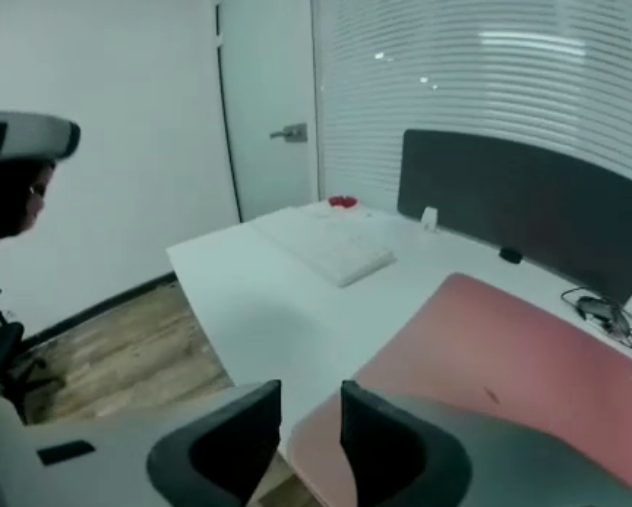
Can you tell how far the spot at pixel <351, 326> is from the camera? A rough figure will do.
roughly 27 centimetres
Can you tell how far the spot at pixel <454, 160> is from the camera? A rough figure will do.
roughly 44 centimetres
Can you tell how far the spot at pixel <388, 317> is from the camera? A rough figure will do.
roughly 28 centimetres
